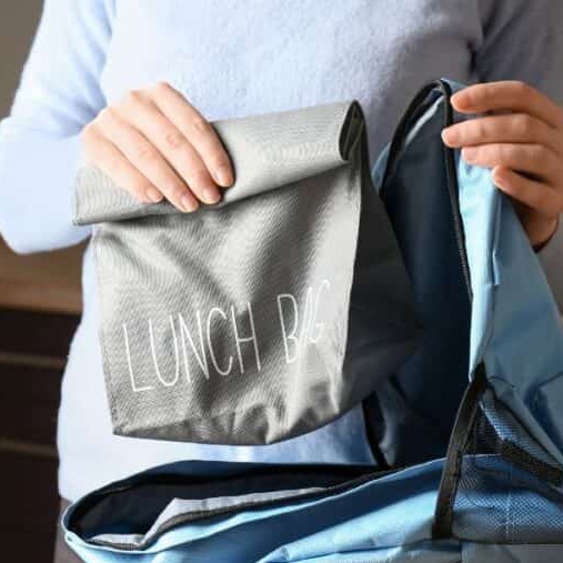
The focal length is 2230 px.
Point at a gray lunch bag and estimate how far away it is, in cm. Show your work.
Position in the image: (252, 290)
Edge pixels: (116, 430), (368, 168)
Size in pixels = sqrt((368 - 116)^2 + (430 - 168)^2) = 364 px
Physical size: about 24.9 cm
Distance = focal length * physical size / size in pixels = 2230 * 24.9 / 364 = 152.5 cm
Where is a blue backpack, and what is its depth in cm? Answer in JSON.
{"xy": [438, 479], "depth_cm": 142.3}
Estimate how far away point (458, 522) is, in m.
1.40
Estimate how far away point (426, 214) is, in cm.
153.3
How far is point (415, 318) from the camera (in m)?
1.53
